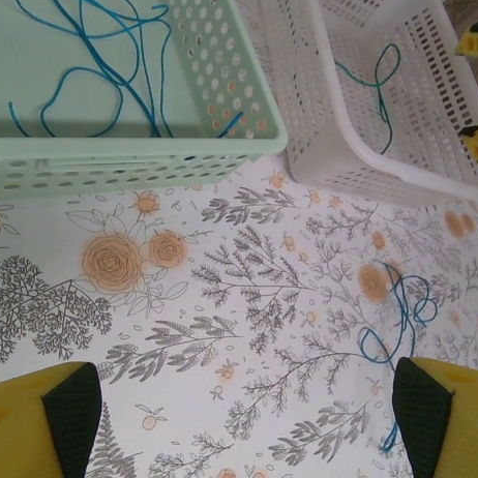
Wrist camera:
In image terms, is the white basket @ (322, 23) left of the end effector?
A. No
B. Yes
A
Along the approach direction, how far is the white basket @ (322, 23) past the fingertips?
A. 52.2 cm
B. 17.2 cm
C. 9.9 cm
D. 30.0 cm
D
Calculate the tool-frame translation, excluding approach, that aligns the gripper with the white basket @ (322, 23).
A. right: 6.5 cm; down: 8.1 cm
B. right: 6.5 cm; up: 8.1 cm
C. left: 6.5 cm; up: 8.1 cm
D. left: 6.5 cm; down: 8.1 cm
B
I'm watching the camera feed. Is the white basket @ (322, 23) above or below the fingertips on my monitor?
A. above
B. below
A
